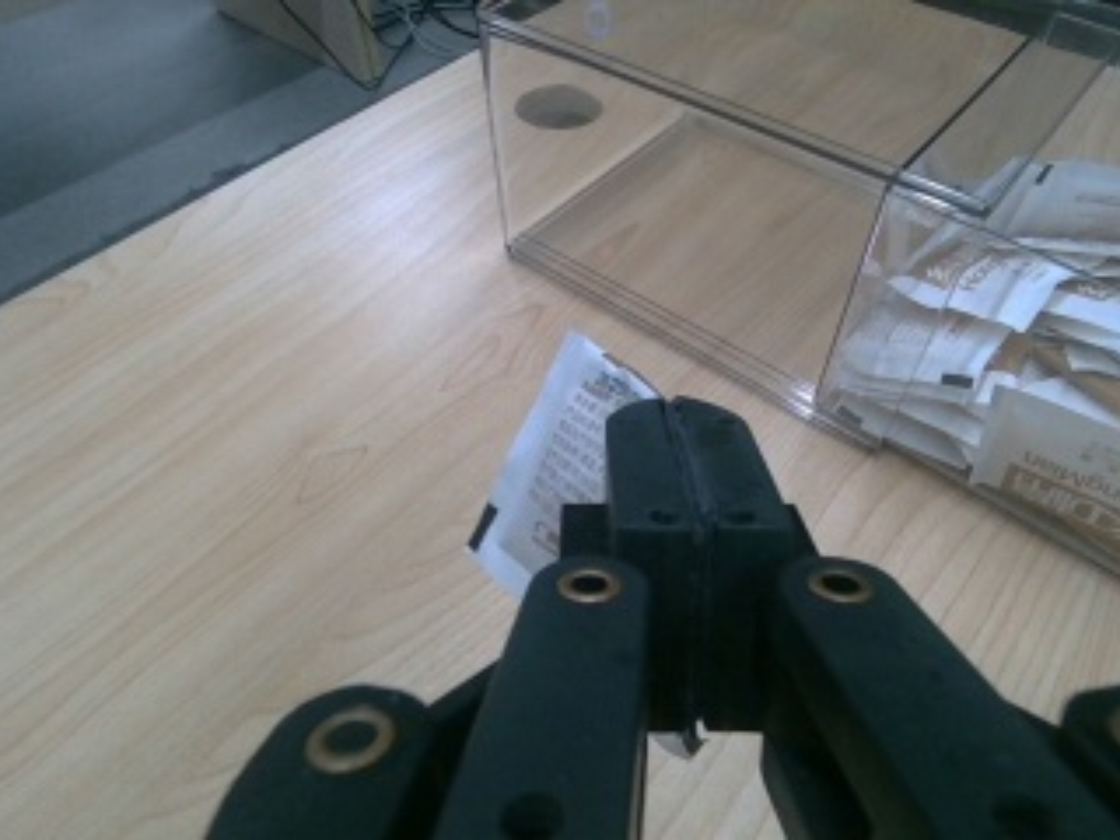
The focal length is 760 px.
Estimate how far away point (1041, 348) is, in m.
0.25
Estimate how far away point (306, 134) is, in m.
1.47
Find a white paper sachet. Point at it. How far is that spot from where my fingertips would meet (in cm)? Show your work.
Where the fingertips would meet: pixel (660, 463), depth ≈ 11.2 cm
White paper sachet: pixel (551, 474), depth ≈ 13.8 cm
Forward = object depth - fingertip depth = 13.8 - 11.2 = 2.6 cm
Right of the fingertips ≈ -1.7 cm
Down from the fingertips ≈ 0.3 cm
Total distance = sqrt(forward^2 + right^2 + down^2) = sqrt(2.6^2 + (-1.7)^2 + 0.3^2) = 3.1 cm
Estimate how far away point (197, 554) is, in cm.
25.4
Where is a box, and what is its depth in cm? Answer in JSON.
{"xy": [852, 183], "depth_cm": 21.4}
